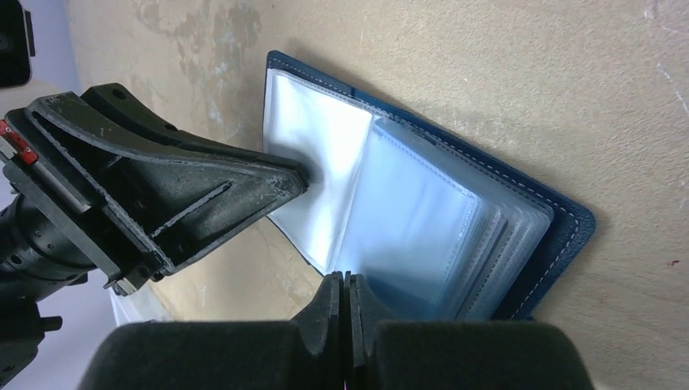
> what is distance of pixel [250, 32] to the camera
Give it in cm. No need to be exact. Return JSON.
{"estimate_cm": 21}
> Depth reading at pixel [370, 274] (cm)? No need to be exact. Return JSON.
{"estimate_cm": 14}
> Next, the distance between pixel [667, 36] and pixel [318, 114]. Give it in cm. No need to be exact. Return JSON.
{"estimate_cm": 12}
